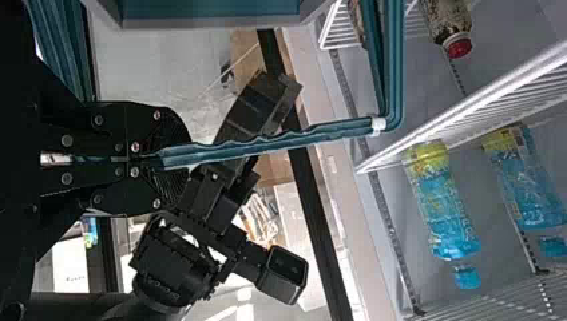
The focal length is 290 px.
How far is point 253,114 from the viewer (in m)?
0.223

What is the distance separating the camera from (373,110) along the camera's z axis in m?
0.669
